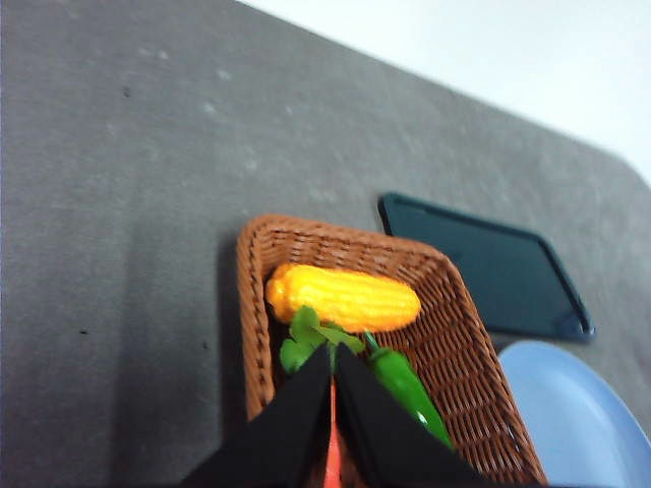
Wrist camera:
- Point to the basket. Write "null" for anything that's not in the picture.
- x=254, y=305
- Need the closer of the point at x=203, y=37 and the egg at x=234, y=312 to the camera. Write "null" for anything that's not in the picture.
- null
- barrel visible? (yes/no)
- no
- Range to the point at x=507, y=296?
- 51.7cm
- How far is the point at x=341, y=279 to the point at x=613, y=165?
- 96.4cm
